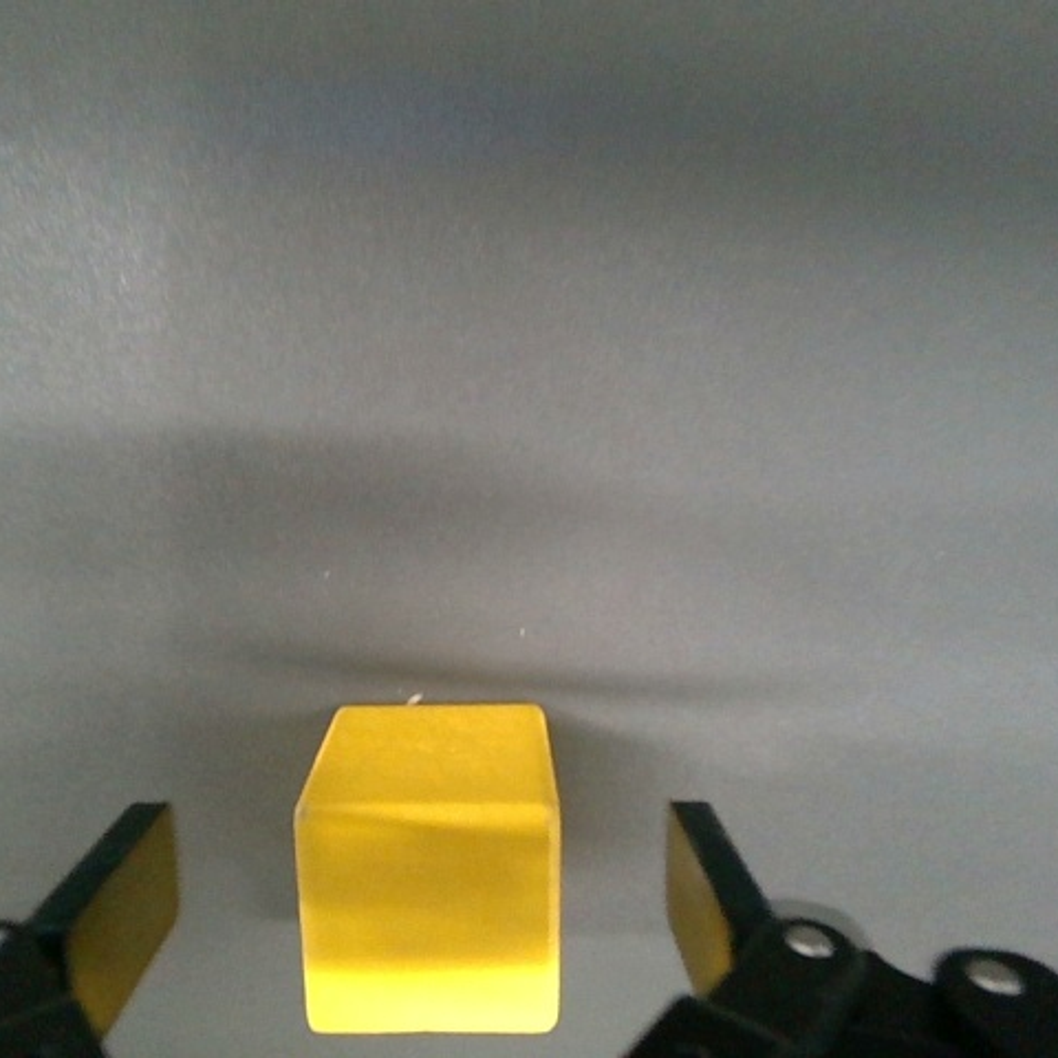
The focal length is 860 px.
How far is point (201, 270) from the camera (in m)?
0.186
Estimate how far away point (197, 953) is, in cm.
22.0
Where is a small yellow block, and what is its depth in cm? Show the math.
Pixel: (426, 825)
Opposite edges: (298, 868), (558, 868)
Apparent size = 558 - 298 = 260 px
Physical size: about 4.9 cm
Depth = focal length * physical size / apparent size = 860 * 4.9 / 260 = 16.2 cm
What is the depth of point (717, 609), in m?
0.200
